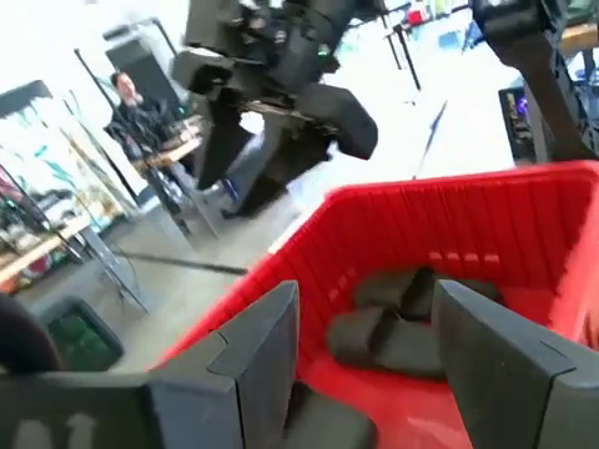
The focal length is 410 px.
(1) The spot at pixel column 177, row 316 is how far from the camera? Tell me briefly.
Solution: The camera is separated from the spot at pixel column 177, row 316 by 2.87 m.
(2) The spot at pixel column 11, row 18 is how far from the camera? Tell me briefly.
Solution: The camera is separated from the spot at pixel column 11, row 18 by 4.31 m.
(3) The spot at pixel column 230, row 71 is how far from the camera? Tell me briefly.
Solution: The camera is separated from the spot at pixel column 230, row 71 by 0.28 m.
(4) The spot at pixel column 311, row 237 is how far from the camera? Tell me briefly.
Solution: The camera is separated from the spot at pixel column 311, row 237 by 0.67 m.
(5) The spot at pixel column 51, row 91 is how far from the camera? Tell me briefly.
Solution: The camera is separated from the spot at pixel column 51, row 91 by 4.58 m.
